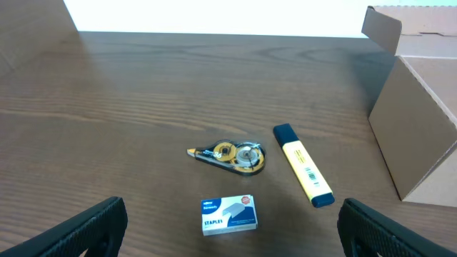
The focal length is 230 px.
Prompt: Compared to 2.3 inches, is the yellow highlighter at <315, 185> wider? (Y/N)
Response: N

